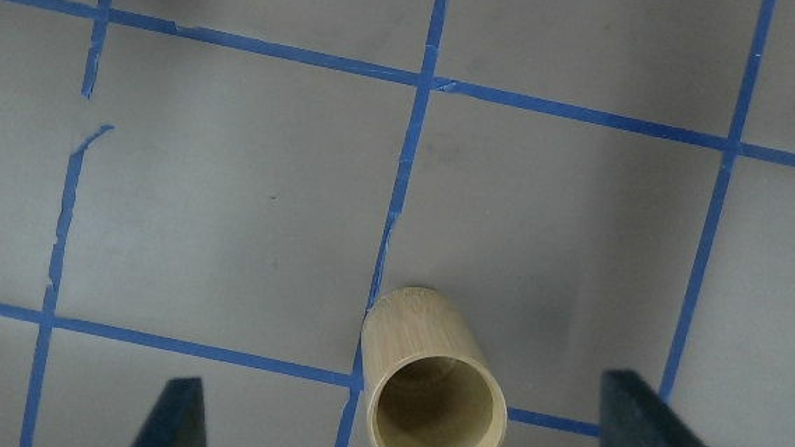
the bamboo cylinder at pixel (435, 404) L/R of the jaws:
Right
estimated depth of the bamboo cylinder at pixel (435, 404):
465 millimetres
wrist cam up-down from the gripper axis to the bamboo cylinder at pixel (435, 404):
Down: 155 millimetres
